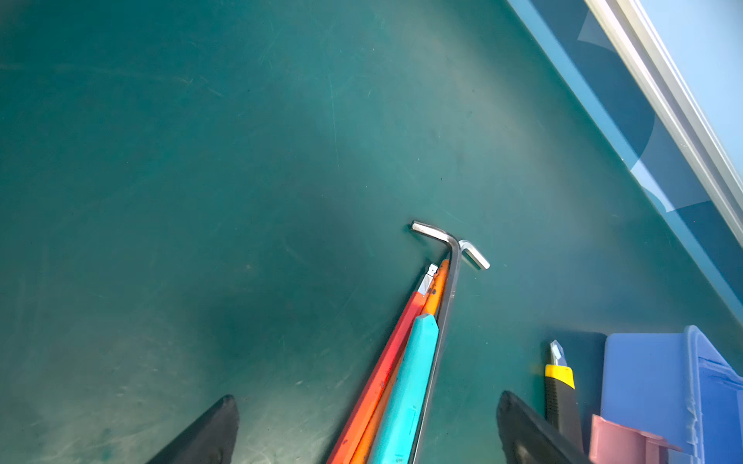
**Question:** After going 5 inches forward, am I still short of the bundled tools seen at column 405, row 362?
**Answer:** No

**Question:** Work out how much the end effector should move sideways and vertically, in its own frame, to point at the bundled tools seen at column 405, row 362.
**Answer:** 2.6 centimetres right; 4.9 centimetres down

